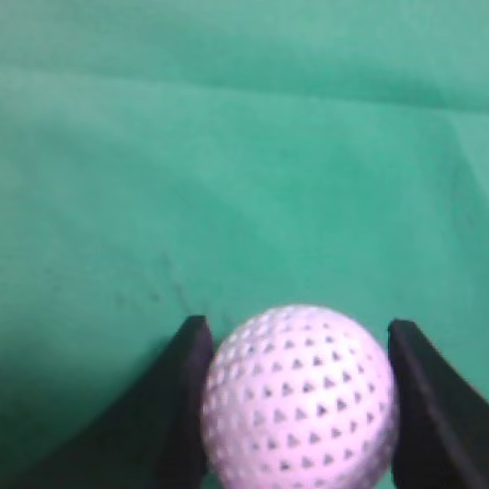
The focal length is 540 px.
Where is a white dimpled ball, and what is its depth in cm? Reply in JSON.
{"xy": [300, 407], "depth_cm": 9.1}
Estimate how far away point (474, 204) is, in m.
0.16
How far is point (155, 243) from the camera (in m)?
0.16
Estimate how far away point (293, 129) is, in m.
0.15
